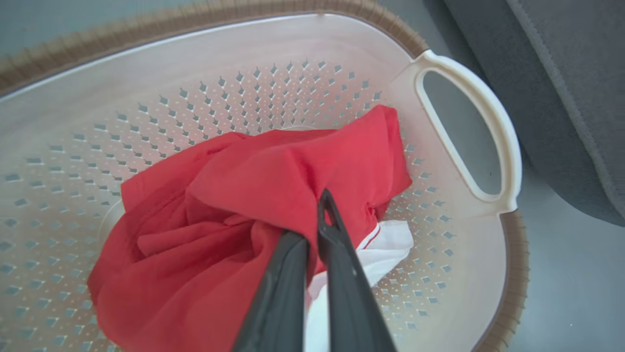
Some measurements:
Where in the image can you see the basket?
(244, 58)
